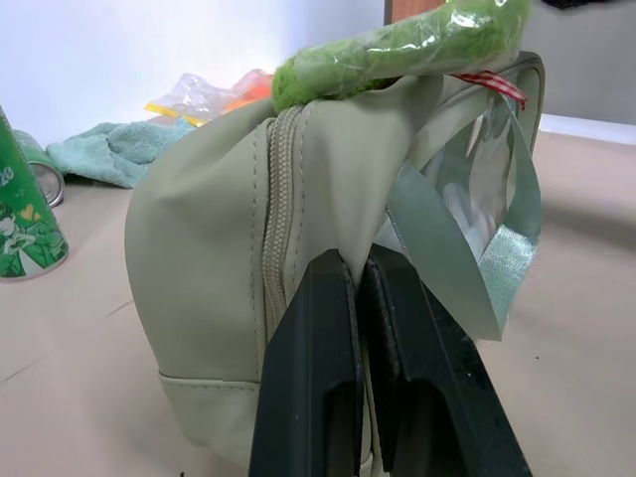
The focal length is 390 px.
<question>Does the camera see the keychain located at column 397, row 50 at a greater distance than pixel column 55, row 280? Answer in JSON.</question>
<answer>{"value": false}</answer>
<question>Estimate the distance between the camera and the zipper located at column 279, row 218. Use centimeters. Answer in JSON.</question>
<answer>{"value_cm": 10.7}</answer>
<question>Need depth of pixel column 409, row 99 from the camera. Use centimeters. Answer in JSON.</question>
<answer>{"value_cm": 10.8}</answer>
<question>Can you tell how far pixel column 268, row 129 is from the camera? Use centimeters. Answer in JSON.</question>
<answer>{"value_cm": 11.1}</answer>
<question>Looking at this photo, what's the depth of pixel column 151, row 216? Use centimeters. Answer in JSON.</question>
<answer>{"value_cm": 11.7}</answer>
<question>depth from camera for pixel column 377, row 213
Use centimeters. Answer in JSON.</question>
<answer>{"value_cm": 9.1}</answer>
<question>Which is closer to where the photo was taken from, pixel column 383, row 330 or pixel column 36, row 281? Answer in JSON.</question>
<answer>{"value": "pixel column 383, row 330"}</answer>
